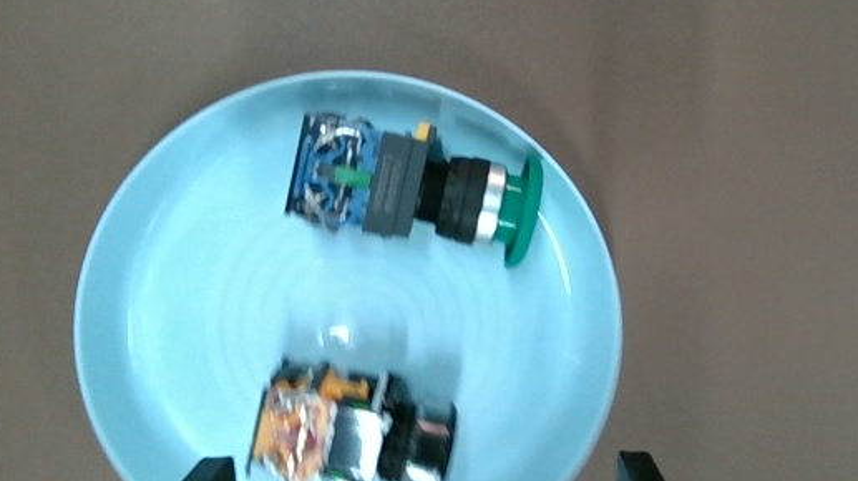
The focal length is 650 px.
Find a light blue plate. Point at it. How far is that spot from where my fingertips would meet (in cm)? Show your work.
Where the fingertips would meet: at (431, 467), depth: about 16.4 cm
Light blue plate: at (206, 284), depth: about 22.9 cm
Forward = object depth - fingertip depth = 22.9 - 16.4 = 6.5 cm
Right of the fingertips: about -8.4 cm
Down from the fingertips: about -4.1 cm
Distance = sqrt(forward^2 + right^2 + down^2) = sqrt(6.5^2 + (-8.4)^2 + (-4.1)^2) = 11.4 cm
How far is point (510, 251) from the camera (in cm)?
21.0
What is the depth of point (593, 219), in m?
0.220
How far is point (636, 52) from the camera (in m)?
0.231
